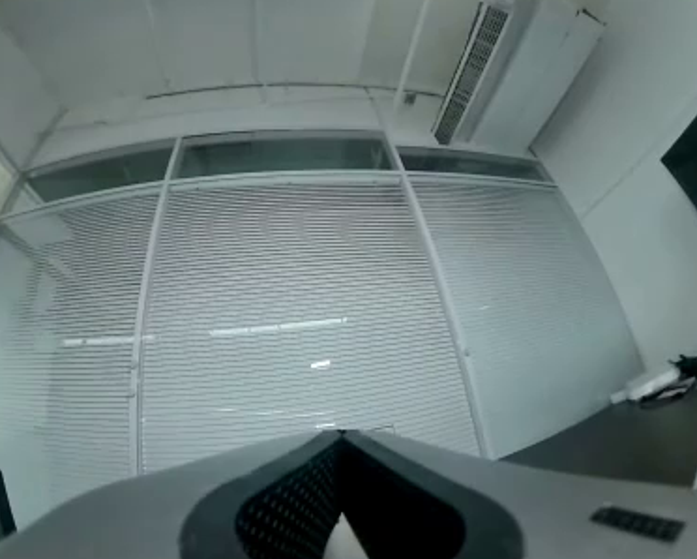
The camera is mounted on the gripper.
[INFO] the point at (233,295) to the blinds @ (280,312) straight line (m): 0.205
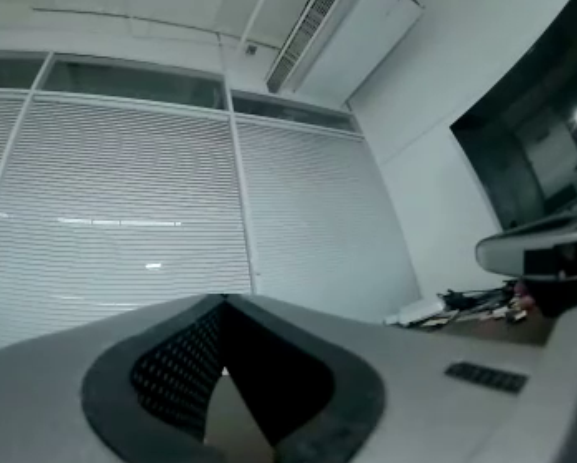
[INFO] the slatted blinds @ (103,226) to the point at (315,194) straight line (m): 1.260
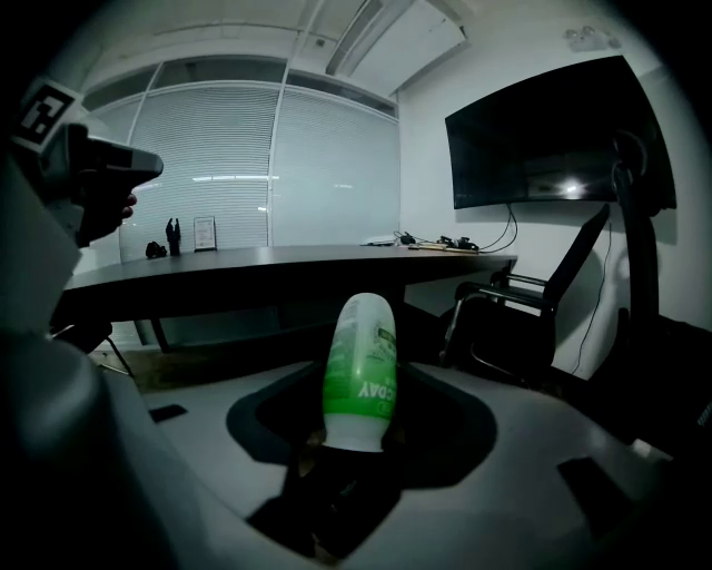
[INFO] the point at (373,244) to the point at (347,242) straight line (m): 0.303
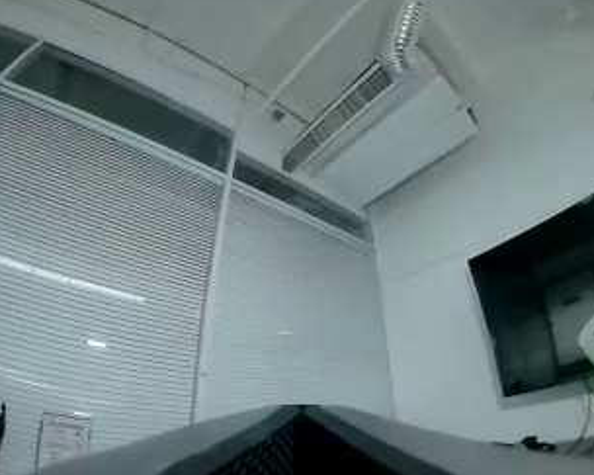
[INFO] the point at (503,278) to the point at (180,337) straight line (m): 1.505
